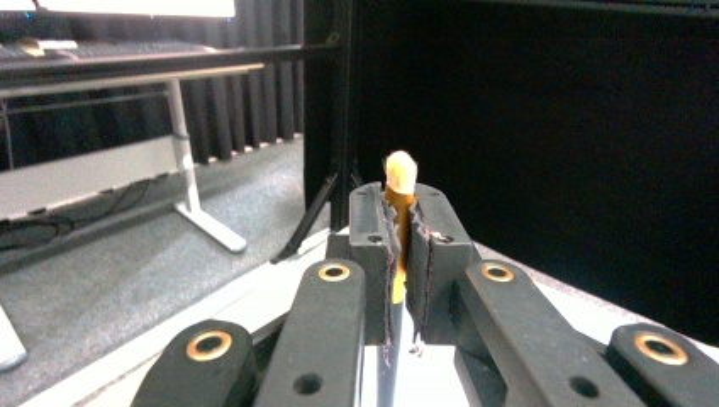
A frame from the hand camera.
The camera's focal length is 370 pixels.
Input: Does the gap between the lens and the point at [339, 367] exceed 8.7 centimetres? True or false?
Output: False.
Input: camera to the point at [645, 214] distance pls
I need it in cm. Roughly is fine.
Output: Approximately 96 centimetres.
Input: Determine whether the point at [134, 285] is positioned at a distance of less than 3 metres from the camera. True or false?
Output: True.
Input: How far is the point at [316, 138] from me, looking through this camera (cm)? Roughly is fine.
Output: Estimated at 143 centimetres.
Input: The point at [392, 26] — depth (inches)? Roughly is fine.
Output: Close to 47 inches.
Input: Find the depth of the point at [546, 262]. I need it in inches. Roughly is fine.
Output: Estimated at 46 inches.
